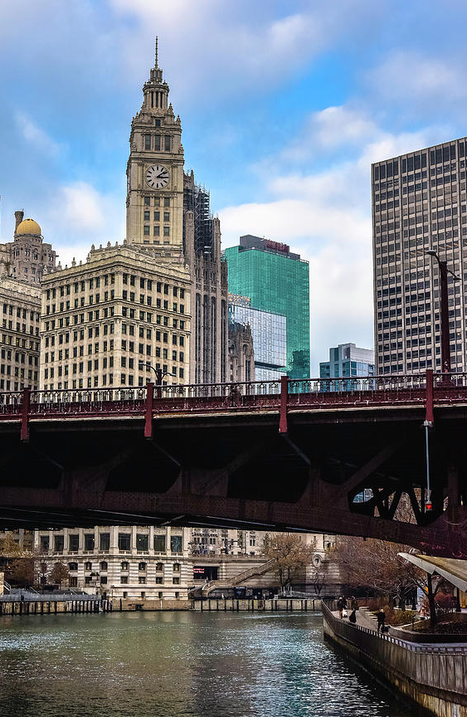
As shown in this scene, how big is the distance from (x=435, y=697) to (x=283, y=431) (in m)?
11.8

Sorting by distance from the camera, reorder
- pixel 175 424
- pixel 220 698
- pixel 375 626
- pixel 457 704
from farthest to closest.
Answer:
pixel 375 626 → pixel 220 698 → pixel 175 424 → pixel 457 704

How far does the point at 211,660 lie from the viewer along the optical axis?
7558 centimetres

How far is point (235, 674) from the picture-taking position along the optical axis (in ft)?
219

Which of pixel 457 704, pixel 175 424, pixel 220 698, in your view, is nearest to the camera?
pixel 457 704

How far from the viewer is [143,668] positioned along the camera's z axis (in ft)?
228

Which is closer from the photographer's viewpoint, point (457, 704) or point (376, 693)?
point (457, 704)

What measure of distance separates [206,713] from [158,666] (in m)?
21.7

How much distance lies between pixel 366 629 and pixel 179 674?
42.6ft

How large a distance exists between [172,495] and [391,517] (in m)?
9.99

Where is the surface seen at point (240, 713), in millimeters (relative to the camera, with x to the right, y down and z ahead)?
(345, 16383, 50187)

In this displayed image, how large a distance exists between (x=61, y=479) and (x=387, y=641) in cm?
1996

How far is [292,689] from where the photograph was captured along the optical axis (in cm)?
5906

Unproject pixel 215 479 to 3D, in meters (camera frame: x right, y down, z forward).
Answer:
(-0.76, 5.04, 45.33)

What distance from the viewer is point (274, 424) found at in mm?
44789

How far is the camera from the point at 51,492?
47.1m

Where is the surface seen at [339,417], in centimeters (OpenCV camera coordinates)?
(430, 241, 4397)

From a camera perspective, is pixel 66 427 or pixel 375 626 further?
pixel 375 626

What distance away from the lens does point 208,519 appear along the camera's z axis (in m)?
56.0

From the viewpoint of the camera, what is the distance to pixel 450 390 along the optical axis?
1701 inches

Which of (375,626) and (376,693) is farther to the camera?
(375,626)

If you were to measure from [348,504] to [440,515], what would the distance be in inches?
142

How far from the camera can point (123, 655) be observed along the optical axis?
78969 millimetres
